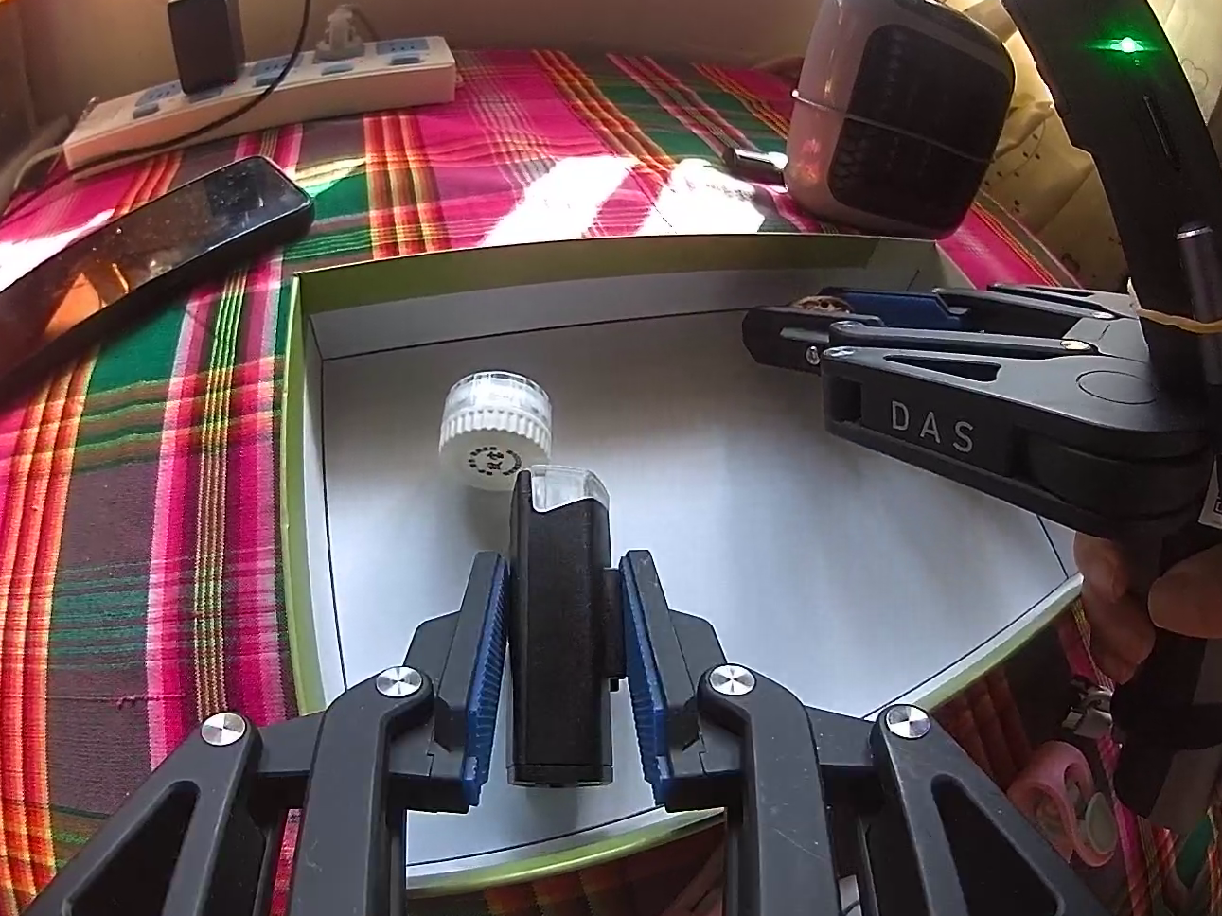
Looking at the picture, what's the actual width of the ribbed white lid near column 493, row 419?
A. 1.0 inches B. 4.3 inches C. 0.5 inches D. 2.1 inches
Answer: A
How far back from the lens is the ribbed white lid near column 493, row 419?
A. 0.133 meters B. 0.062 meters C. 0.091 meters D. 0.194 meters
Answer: A
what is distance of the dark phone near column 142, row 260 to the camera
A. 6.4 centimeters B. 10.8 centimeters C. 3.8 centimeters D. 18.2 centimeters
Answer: D
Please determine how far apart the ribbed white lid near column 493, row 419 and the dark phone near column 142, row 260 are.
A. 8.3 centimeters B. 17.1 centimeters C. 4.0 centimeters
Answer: B
